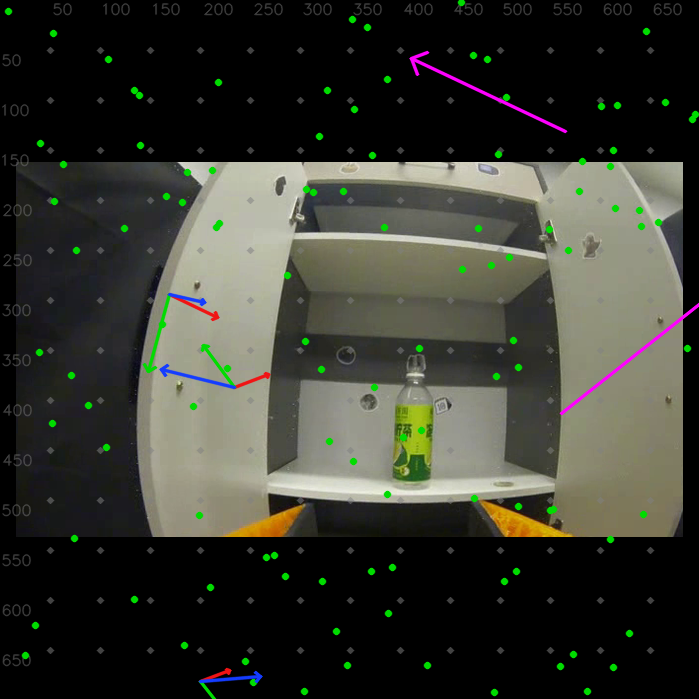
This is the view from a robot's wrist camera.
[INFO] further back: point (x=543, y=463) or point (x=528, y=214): point (x=528, y=214)
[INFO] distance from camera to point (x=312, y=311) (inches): 28.8
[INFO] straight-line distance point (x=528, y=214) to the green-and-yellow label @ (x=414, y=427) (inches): 20.8
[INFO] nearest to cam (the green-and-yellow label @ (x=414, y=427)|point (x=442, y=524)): green-and-yellow label @ (x=414, y=427)
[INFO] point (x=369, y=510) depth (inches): 24.6
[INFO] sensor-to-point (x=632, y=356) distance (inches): 10.1
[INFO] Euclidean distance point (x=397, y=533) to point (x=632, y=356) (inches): 24.8
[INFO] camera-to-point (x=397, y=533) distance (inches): 24.0
